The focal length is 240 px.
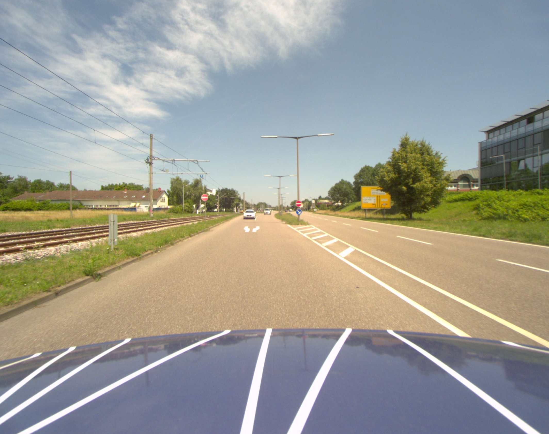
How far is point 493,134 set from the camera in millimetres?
45216

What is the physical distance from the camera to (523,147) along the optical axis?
37.2 meters

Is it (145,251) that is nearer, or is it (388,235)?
(145,251)

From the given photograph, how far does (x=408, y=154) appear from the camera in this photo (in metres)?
25.8

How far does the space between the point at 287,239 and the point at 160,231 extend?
26.7 feet

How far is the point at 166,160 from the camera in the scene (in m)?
28.8

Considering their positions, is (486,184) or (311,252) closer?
(311,252)

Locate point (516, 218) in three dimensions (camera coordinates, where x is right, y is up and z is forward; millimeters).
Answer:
(21714, -79, 21713)

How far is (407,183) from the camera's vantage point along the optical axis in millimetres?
26667

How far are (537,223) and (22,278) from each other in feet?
97.8

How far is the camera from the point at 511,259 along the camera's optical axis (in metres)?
7.43

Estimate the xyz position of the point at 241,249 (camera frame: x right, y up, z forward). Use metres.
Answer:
(-1.43, -1.36, 9.86)

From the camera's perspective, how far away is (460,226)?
18.1 metres

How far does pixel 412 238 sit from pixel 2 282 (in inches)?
591

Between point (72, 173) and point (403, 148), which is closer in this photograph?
point (403, 148)

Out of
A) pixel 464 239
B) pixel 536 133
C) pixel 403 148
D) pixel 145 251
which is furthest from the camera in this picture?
pixel 536 133

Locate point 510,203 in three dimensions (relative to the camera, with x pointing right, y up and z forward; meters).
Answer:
(23.44, 1.31, 23.93)

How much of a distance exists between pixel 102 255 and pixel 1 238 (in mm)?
8026

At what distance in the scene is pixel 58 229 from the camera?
1441 cm

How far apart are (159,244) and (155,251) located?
34.4 inches

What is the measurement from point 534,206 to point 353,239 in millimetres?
21054

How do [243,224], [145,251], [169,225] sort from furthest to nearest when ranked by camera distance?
[243,224], [169,225], [145,251]

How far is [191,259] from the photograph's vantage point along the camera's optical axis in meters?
8.19
